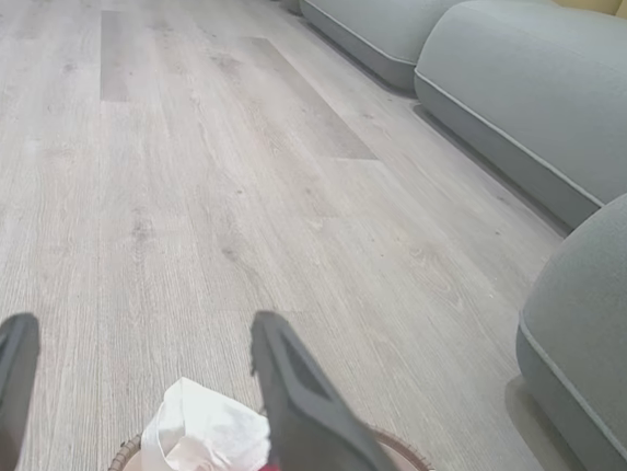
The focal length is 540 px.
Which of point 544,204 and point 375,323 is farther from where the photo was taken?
point 544,204

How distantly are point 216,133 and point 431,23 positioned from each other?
895 millimetres

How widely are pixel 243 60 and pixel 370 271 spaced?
1.404 metres

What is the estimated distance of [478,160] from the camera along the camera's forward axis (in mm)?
1717

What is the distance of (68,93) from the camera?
154.1 cm

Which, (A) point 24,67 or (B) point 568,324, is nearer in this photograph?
(B) point 568,324

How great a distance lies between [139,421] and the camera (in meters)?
0.645

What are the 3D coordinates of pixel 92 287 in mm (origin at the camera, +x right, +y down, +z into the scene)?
(-362, 85, 833)

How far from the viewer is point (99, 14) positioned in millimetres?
2441

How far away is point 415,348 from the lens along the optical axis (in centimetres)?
91.6

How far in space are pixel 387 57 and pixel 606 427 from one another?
1670 mm

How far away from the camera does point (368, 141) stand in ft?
5.519

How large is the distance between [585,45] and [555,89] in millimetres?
118

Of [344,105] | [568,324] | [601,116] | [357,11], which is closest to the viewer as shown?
[568,324]

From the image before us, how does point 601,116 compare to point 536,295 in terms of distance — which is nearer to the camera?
point 536,295

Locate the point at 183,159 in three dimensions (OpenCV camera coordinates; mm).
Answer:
(-322, -194, 1320)

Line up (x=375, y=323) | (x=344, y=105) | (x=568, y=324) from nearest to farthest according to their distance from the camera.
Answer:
1. (x=568, y=324)
2. (x=375, y=323)
3. (x=344, y=105)

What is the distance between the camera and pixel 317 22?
278.9 cm

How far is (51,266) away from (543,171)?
1142mm

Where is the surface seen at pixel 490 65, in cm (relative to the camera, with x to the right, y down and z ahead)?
(45.5, -45.5, 163.0)

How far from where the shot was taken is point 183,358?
2.480 feet

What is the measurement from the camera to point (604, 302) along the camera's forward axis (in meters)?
0.704

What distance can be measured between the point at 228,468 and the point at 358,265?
64.5 centimetres
